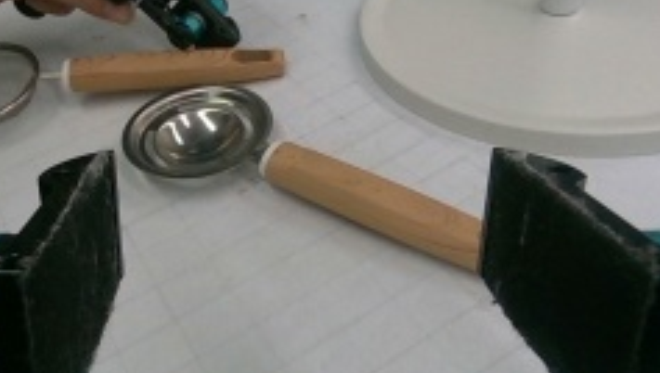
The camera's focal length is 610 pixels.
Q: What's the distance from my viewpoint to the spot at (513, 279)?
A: around 10.0 cm
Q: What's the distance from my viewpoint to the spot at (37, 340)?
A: around 6.7 cm
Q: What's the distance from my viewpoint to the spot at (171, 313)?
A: around 22.7 cm
